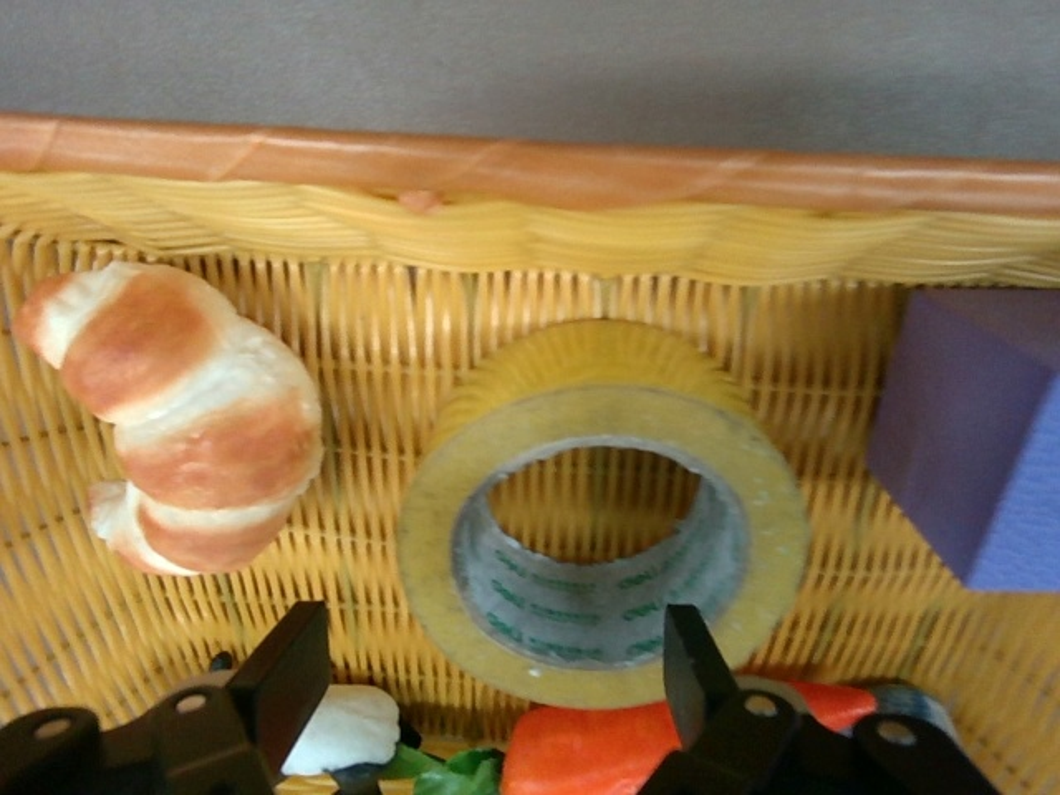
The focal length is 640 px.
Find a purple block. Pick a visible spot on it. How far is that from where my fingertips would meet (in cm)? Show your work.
Where the fingertips would meet: at (494, 647), depth ≈ 16.4 cm
Purple block: at (966, 434), depth ≈ 16.2 cm
Ahead = object depth - fingertip depth = 16.2 - 16.4 = -0.2 cm
Right of the fingertips ≈ 12.0 cm
Down from the fingertips ≈ -5.5 cm
Straight-line distance = sqrt(ahead^2 + right^2 + down^2) = sqrt((-0.2)^2 + 12.0^2 + (-5.5)^2) = 13.2 cm
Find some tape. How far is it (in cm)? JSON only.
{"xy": [557, 633], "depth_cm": 20.6}
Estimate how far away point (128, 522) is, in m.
0.19
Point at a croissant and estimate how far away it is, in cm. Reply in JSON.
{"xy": [211, 404], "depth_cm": 16.3}
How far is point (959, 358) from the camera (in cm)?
16.4
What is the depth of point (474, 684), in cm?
26.8
